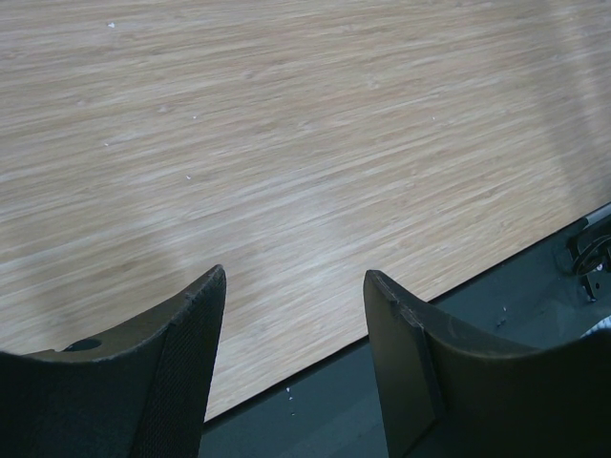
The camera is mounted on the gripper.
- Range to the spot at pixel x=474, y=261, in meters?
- Approx. 0.338 m
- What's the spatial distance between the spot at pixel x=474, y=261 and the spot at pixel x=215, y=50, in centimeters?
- Approx. 27.8 cm
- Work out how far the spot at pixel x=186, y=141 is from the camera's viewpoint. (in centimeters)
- Approx. 25.4 cm
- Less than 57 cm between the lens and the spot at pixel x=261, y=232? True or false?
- True
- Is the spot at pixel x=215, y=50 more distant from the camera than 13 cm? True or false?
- True
